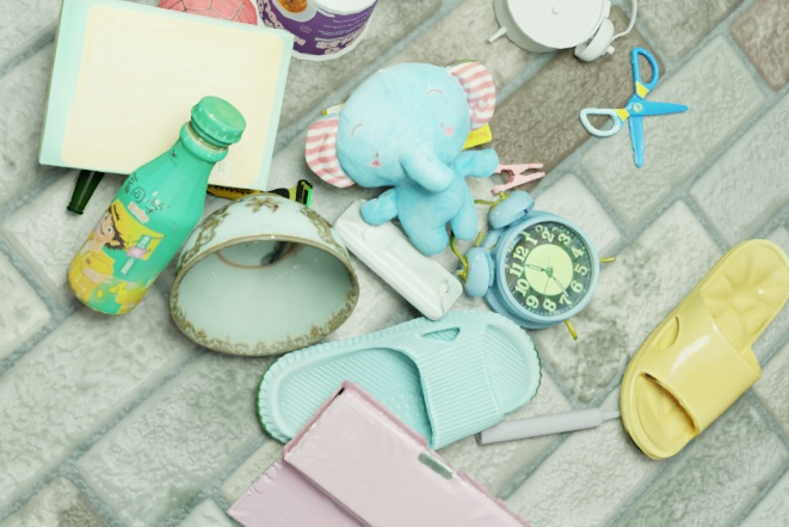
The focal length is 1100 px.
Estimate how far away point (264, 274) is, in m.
0.907
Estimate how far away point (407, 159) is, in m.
0.928
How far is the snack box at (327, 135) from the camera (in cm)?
105.3
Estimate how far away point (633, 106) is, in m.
1.131
